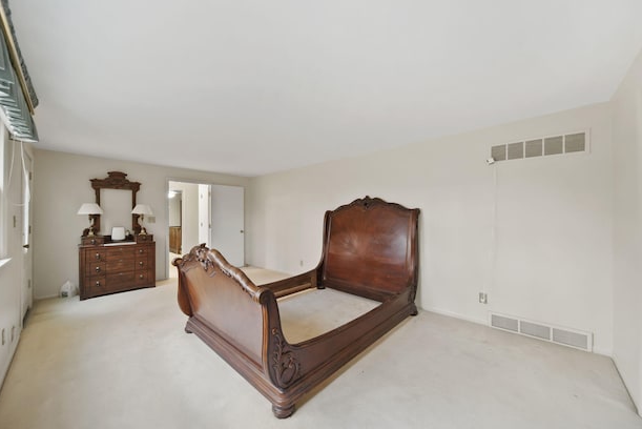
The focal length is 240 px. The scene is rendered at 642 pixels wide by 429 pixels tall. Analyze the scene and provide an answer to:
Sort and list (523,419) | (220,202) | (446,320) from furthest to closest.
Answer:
1. (220,202)
2. (446,320)
3. (523,419)

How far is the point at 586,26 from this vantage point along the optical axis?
124 cm

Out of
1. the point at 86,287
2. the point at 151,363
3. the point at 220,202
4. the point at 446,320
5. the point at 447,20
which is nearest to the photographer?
the point at 447,20

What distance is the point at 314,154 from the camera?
3773 mm

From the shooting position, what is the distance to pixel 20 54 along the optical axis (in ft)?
4.62

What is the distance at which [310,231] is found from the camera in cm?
455

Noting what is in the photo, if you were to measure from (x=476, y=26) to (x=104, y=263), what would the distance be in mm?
4858

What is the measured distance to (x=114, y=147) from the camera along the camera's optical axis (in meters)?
3.33

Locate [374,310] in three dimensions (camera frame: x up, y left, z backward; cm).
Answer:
(-89, -50, -226)

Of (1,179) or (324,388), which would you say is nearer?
(324,388)

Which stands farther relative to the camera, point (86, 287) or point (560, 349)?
point (86, 287)

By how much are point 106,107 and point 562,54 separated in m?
3.36

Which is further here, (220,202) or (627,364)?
(220,202)

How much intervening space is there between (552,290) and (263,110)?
3182mm

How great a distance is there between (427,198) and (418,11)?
90.7 inches

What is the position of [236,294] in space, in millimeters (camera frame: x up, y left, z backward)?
(-544, 567, -1660)

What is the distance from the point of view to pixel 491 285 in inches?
103

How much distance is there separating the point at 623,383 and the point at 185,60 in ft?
12.0

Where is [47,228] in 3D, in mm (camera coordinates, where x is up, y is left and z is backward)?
(-203, 3883, -3528)

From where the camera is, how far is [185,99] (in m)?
1.99

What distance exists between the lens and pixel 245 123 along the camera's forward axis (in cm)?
251

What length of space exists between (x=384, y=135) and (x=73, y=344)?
3743 mm

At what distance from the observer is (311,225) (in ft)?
14.9
